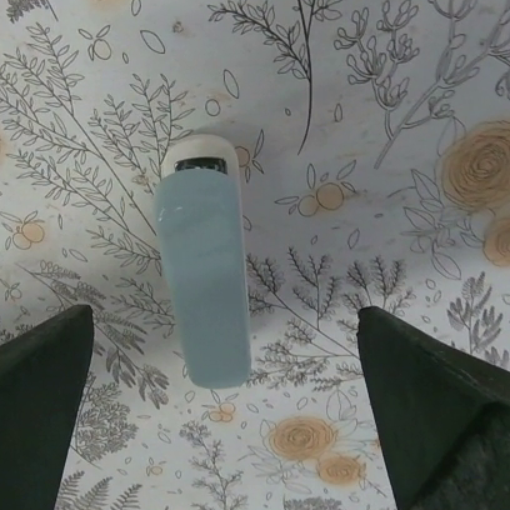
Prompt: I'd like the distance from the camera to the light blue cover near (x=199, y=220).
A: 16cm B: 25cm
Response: A: 16cm

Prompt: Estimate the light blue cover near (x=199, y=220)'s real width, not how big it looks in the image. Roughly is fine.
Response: 3cm.

